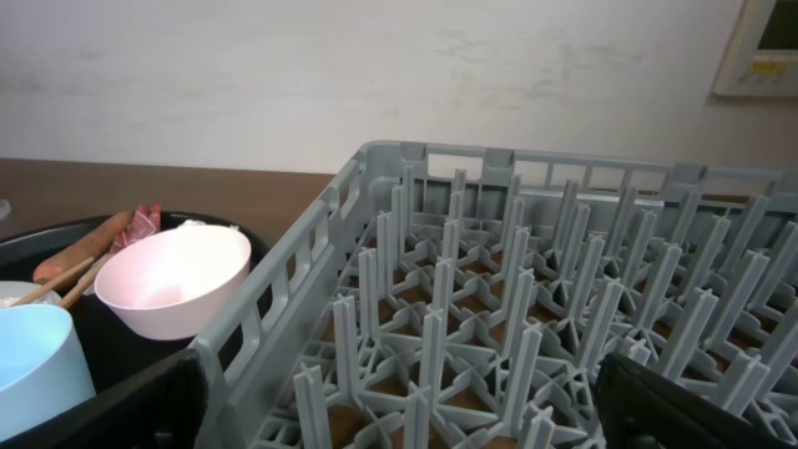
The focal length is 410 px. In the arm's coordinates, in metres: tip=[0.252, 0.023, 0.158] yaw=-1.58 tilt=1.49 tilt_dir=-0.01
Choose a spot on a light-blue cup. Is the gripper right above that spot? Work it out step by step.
Light-blue cup: pixel (45, 378)
Spot straight below the gripper: below the image
Error right in the image ≈ -0.179 m
Error up in the image ≈ 0.072 m
Image right, in the arm's axes = (cos(yaw), sin(yaw)) = (cos(-1.58), sin(-1.58)) = (-0.009, -1.000)
Image up, in the arm's axes = (-sin(yaw), cos(yaw)) = (1.000, -0.009)
Move = error right * image right + error up * image up = -0.179 * (-0.009, -1.000) + 0.072 * (1.000, -0.009) = (0.074, 0.178) m
New position = tip + move = (0.252, 0.023) + (0.074, 0.178) = (0.326, 0.201) m
Distance to move = sqrt(0.074^2 + 0.178^2) = 0.193 m
Lined up (within 0.02 m)? 0.193 >= 0.02, so no
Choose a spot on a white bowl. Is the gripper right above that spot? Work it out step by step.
White bowl: pixel (167, 282)
Spot straight below the gripper: below the image
Error right in the image ≈ -0.212 m
Error up in the image ≈ 0.228 m
Image right, in the arm's axes = (cos(yaw), sin(yaw)) = (cos(-1.58), sin(-1.58)) = (-0.009, -1.000)
Image up, in the arm's axes = (-sin(yaw), cos(yaw)) = (1.000, -0.009)
Move = error right * image right + error up * image up = -0.212 * (-0.009, -1.000) + 0.228 * (1.000, -0.009) = (0.230, 0.210) m
New position = tip + move = (0.252, 0.023) + (0.230, 0.210) = (0.482, 0.233) m
Distance to move = sqrt(0.230^2 + 0.210^2) = 0.311 m
Lined up (within 0.02 m)? 0.311 >= 0.02, so no
